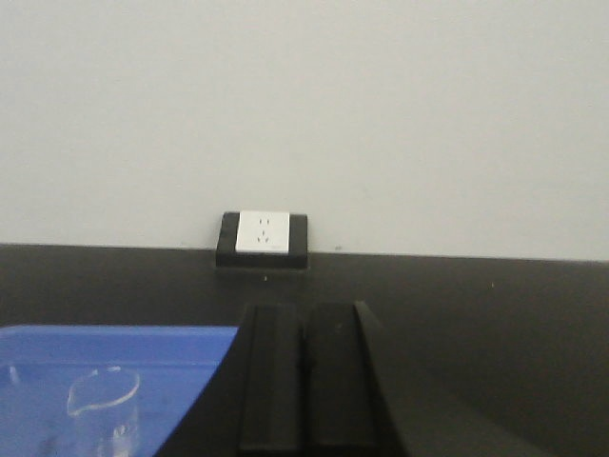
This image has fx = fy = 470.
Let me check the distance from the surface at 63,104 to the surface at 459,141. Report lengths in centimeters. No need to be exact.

65

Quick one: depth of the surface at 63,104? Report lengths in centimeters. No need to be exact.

77

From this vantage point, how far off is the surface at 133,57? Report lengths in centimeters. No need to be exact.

76

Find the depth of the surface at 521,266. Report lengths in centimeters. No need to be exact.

78

